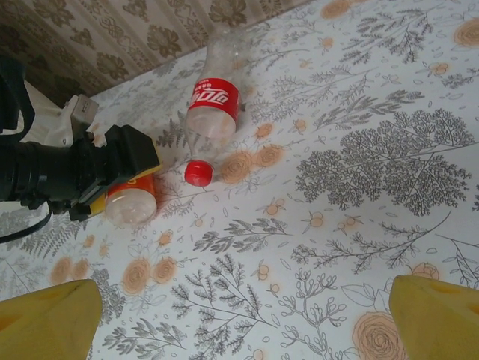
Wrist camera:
Operator: From the tips of the fingers, how far is it to the red-labelled bottle at pixel x=215, y=104?
a) 143 mm
b) 989 mm
c) 519 mm
d) 273 mm
Robot: d
Operator: Which way should the end effector shift to line up with the orange label at pixel x=144, y=183, left or right?
a) right
b) left
Robot: b
Operator: What's the approach distance from the fingertips to the red cap?
a) 218 mm
b) 101 mm
Robot: a
Operator: Where does the red cap sit laterally compared with the fingertips?
a) left by 45 mm
b) right by 45 mm
Robot: a
Operator: If the end effector travels 100 mm straight along where it's pointed, does it stop short of the orange label at pixel x=144, y=183?
a) No
b) Yes
Robot: b
